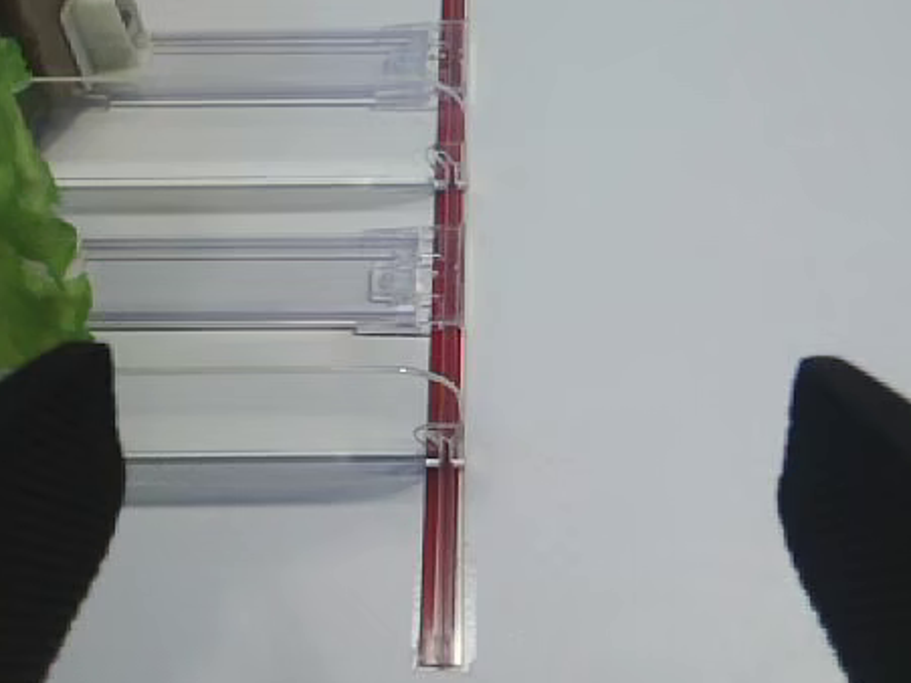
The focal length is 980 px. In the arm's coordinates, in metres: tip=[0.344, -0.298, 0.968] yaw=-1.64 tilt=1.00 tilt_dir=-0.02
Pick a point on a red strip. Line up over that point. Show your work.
Red strip: at (441, 570)
Spot straight below the gripper: (509, 667)
Offset right in the image ≈ -0.019 m
Offset up in the image ≈ 0.025 m
Image right, in the arm's axes = (cos(yaw), sin(yaw)) = (cos(-1.64), sin(-1.64)) = (-0.069, -0.998)
Image up, in the arm's axes = (-sin(yaw), cos(yaw)) = (0.998, -0.069)
Move = offset right · image right + offset up · image up = -0.019 · (-0.069, -0.998) + 0.025 · (0.998, -0.069) = (0.026, 0.017) m
Target = tip + move = (0.344, -0.298) + (0.026, 0.017) = (0.370, -0.281) m
Length of the move = √(0.026² + 0.017²) = 0.031 m
Lined up to begin with (within 0.02 m)? 0.031 ≥ 0.02, so no
